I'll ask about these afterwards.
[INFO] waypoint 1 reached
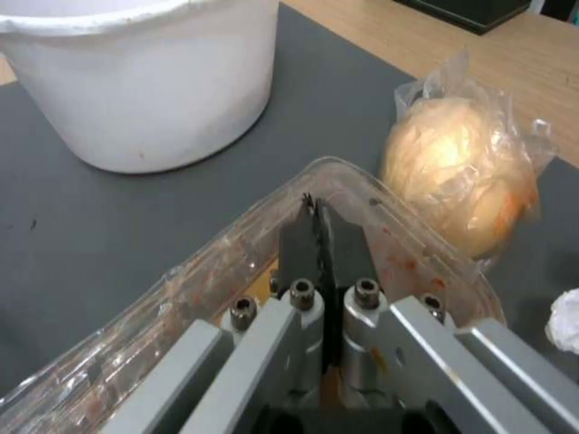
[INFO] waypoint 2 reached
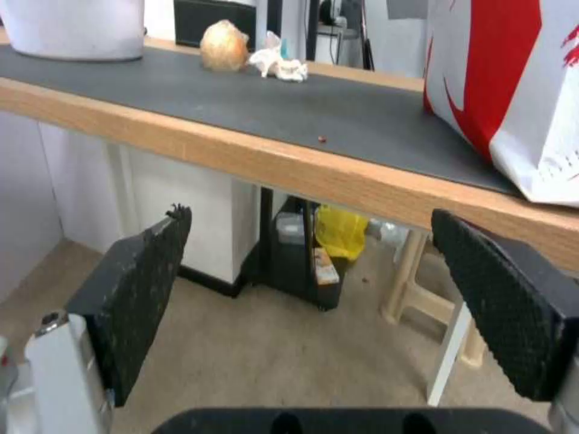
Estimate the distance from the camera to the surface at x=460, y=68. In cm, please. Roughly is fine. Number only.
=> 27
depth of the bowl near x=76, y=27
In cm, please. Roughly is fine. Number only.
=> 45
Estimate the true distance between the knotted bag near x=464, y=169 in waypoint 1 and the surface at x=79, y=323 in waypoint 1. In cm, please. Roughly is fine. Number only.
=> 21
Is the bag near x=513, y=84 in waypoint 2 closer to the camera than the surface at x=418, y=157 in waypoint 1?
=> nope
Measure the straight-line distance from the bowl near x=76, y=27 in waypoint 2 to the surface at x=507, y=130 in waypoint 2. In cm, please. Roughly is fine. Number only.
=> 57
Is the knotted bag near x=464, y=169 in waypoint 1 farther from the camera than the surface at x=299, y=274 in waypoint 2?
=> nope
